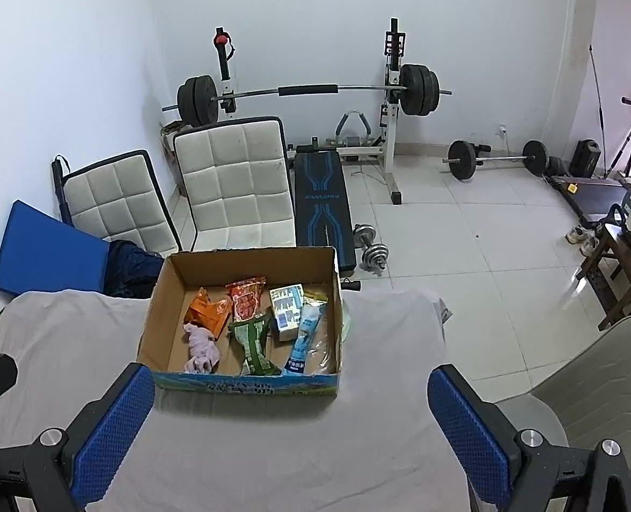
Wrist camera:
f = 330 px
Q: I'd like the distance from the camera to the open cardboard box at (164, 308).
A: 62.9 centimeters
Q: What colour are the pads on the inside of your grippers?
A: Blue
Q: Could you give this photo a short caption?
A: An open cardboard box of assorted items sits on a cloth-covered table between two grippers, with gym equipment behind it.
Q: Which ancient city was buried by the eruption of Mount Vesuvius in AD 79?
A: Pompeii was buried by that eruption, along with nearby towns such as Herculaneum.
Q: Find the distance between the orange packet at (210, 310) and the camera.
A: 65.7 centimeters
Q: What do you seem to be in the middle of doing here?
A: Probably packing or unpacking a box
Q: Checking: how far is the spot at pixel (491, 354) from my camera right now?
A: 137.4 centimeters
